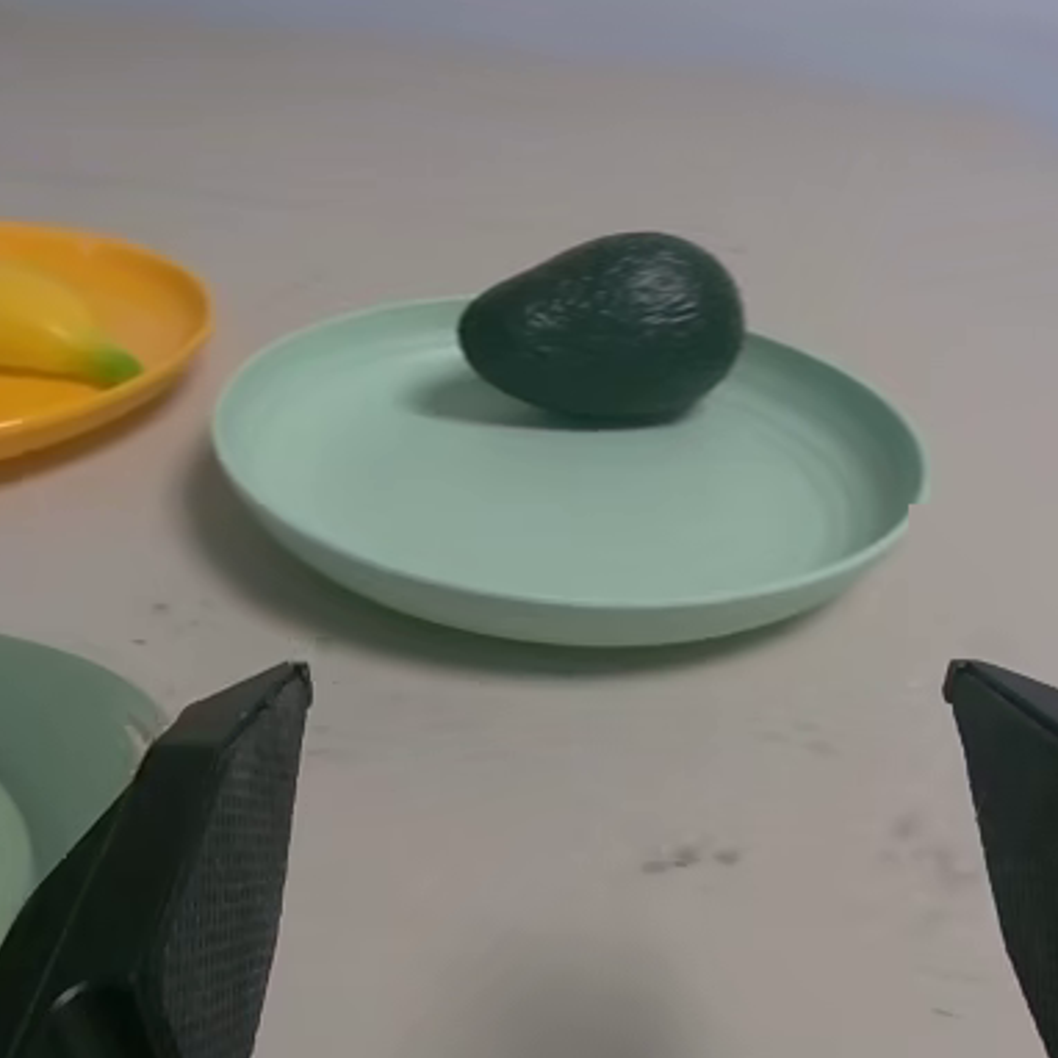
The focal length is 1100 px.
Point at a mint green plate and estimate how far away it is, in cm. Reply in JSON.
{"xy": [477, 513], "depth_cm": 27.6}
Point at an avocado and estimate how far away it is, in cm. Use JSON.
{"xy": [619, 330], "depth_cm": 29.4}
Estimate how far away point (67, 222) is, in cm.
45.0
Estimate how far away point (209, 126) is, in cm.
59.3
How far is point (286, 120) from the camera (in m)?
0.61
